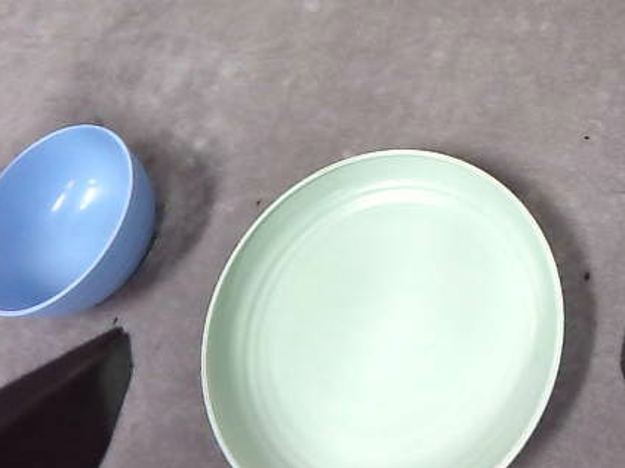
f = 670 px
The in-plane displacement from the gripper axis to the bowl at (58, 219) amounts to 0.231 m to the left and 0.126 m down.
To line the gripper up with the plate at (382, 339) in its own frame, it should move 0.003 m to the right and 0.134 m down.
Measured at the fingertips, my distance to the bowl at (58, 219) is 0.431 m.
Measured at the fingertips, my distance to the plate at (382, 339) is 0.241 m.
